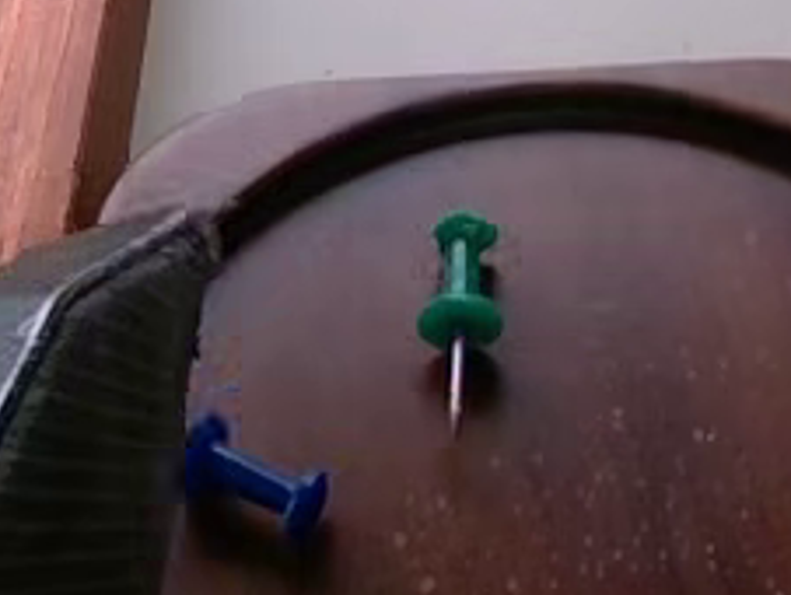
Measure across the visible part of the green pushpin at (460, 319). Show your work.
True span: about 2.1 cm
Edges: (460, 211), (460, 418)
Apparent span = 418 - 211 = 207 px
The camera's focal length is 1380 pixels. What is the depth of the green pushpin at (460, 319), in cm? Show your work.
Distance = focal length * true span / apparent span = 1380 * 2.1 / 207 = 14.0 cm
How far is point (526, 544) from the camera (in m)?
0.12
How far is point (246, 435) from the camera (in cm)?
13.0
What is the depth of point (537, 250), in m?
0.14
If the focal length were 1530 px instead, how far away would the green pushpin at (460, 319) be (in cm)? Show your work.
Distance = focal length * true span / apparent span = 1530 * 2.1 / 207 = 15.5 cm
